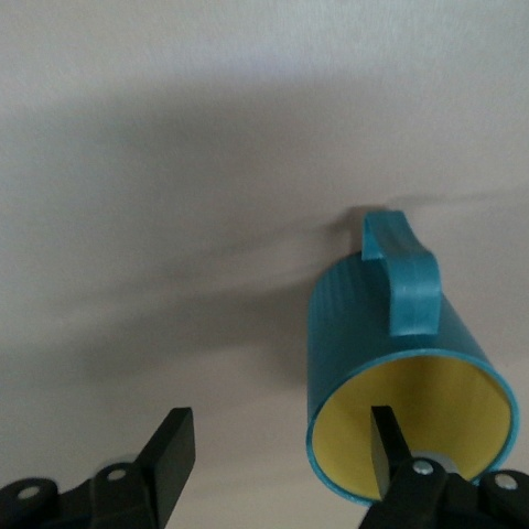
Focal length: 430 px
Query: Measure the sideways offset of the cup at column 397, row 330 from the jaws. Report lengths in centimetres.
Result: Looks like 4.2 centimetres right.
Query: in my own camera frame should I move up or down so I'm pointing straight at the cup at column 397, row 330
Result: Should be up.
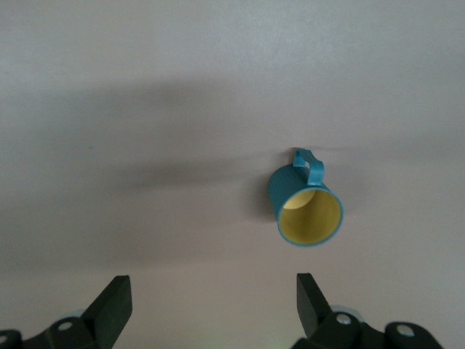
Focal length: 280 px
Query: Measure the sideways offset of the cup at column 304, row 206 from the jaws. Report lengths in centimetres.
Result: Looks like 12.3 centimetres right.
